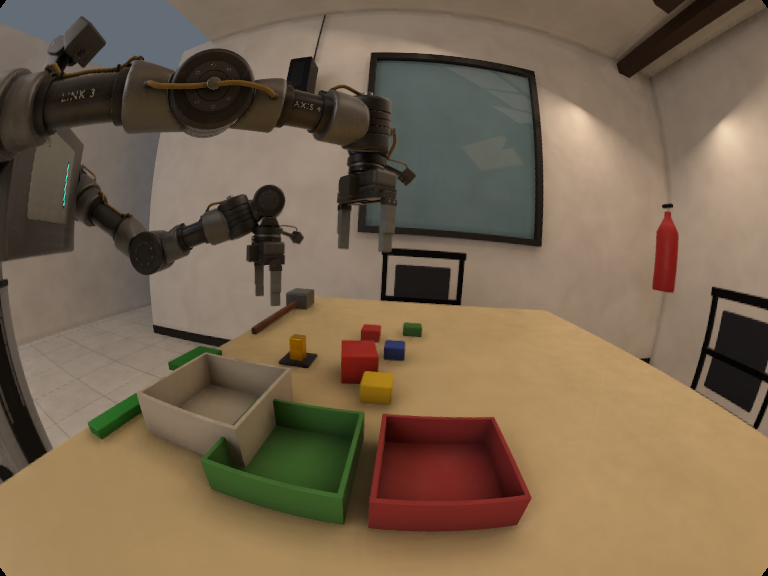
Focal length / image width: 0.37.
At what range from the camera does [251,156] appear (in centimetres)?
205.0

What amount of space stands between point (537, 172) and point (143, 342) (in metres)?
3.826

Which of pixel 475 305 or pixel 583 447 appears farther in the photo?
pixel 475 305

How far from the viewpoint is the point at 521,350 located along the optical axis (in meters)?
0.625

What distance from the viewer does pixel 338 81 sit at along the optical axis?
1.909m

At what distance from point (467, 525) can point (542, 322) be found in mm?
883

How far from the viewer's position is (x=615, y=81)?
1.655 meters

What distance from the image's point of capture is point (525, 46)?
5.627 feet

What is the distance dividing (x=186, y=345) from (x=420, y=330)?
2.506 m

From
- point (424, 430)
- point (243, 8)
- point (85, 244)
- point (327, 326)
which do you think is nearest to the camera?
point (424, 430)

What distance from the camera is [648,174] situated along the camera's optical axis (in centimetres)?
177.9

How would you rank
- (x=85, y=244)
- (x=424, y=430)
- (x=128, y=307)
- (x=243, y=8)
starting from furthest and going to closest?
(x=128, y=307), (x=85, y=244), (x=243, y=8), (x=424, y=430)

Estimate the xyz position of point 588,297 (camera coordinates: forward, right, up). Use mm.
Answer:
(2012, 1745, -81)

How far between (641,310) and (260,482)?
124.36 inches

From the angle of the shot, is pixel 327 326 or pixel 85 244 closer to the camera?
pixel 327 326

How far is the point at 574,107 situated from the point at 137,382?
4.115 meters

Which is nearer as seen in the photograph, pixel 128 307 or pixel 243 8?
pixel 243 8

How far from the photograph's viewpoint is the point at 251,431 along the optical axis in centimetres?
24.7

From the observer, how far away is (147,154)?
9.462 feet

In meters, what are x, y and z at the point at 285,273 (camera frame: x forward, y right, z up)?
(2.169, -0.778, 0.114)

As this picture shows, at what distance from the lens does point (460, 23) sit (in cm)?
173.1

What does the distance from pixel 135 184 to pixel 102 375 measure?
2.950 meters

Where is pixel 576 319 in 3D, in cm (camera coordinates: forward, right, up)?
(204.8, 163.8, -26.8)
